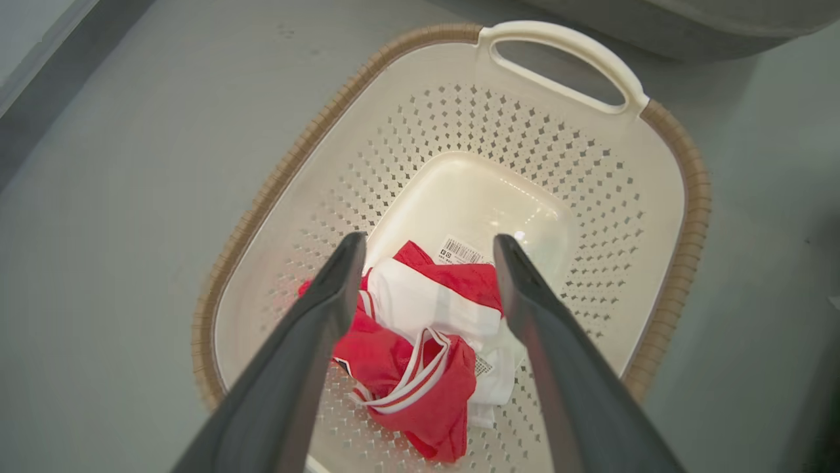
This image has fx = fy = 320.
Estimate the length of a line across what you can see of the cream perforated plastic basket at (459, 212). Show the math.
Physical span: about 27.7 cm
Opposite edges: (243, 216), (709, 208)
Span in pixels = sqrt((709 - 243)^2 + (216 - 208)^2) = 466 px
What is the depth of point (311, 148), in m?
0.218
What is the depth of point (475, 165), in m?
0.354
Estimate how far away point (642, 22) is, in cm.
29.1
